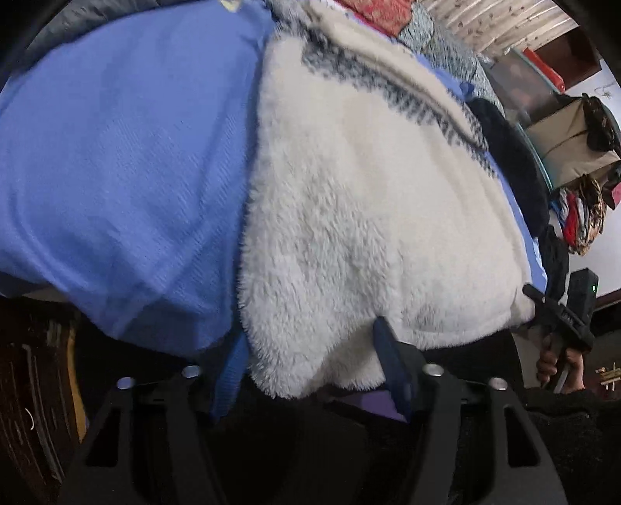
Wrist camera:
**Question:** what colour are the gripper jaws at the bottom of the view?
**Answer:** the gripper jaws are black.

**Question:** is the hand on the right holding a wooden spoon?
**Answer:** no, the hand on the right is holding a black gripper device, not a wooden spoon.

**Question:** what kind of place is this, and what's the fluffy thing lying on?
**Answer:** it looks like a cluttered bedroom, with the fluffy thing spread out on a bed.

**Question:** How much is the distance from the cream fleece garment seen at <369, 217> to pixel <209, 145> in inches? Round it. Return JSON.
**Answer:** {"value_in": 3}

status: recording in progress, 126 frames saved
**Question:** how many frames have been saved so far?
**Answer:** 126 frames have been saved so far.

